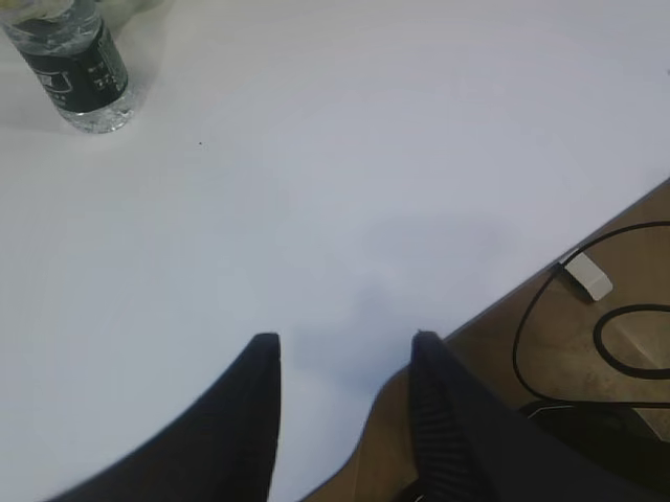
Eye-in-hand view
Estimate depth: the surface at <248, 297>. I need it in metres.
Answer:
Maybe 0.345 metres.
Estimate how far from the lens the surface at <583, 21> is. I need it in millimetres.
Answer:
It's about 473 millimetres away.
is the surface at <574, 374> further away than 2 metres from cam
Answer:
no
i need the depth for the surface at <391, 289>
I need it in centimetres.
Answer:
The camera is 34.7 centimetres from the surface at <391, 289>.
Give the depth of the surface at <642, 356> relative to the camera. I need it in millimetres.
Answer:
That's 1082 millimetres.
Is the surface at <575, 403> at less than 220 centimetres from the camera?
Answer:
yes
